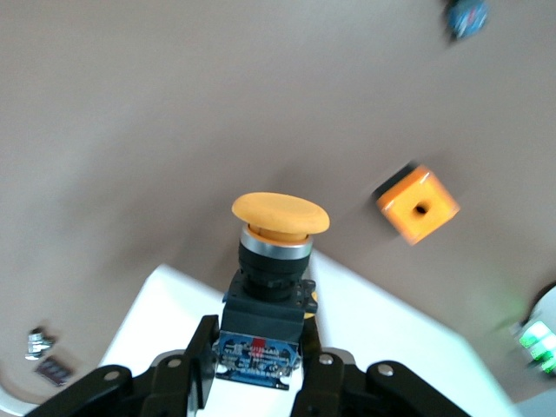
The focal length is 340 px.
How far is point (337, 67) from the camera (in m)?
0.454
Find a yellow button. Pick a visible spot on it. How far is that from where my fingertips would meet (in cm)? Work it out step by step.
Where the fingertips would meet: pixel (257, 332), depth ≈ 16.4 cm
Yellow button: pixel (418, 204), depth ≈ 47.3 cm
Ahead = object depth - fingertip depth = 47.3 - 16.4 = 30.9 cm
Right of the fingertips ≈ 20.6 cm
Down from the fingertips ≈ -6.7 cm
Straight-line distance = sqrt(ahead^2 + right^2 + down^2) = sqrt(30.9^2 + 20.6^2 + (-6.7)^2) = 37.7 cm
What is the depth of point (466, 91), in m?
0.462
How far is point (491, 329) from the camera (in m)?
0.626
